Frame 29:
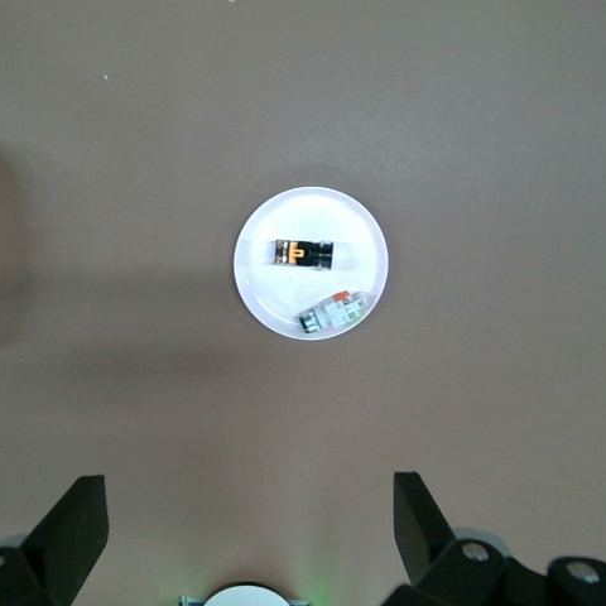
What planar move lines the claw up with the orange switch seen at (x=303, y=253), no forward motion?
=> Right: 4.0 cm, up: 7.2 cm
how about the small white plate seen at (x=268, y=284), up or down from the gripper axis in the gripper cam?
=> Up
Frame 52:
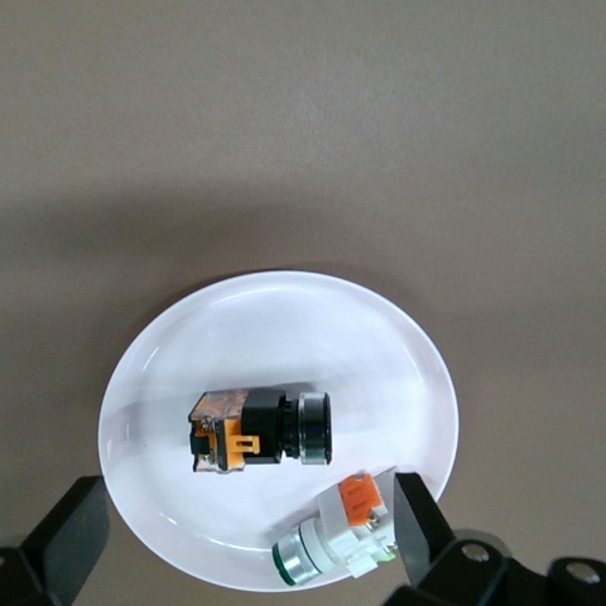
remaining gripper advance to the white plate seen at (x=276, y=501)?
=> 10.8 cm
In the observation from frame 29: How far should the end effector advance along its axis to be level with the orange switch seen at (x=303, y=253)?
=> 41.4 cm
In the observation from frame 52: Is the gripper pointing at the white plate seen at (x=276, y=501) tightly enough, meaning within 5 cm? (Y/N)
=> N
